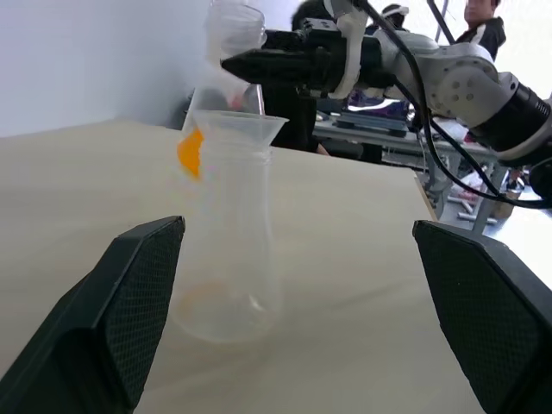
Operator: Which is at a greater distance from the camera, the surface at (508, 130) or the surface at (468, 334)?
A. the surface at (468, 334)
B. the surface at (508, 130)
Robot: B.
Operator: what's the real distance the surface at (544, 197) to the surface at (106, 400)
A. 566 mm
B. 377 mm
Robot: B.
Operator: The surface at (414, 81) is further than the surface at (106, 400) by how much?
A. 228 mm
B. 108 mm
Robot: A.
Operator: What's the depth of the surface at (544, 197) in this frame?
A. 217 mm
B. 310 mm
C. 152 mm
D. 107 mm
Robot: B.
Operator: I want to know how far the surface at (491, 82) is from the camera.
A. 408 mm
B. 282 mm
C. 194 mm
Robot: B.
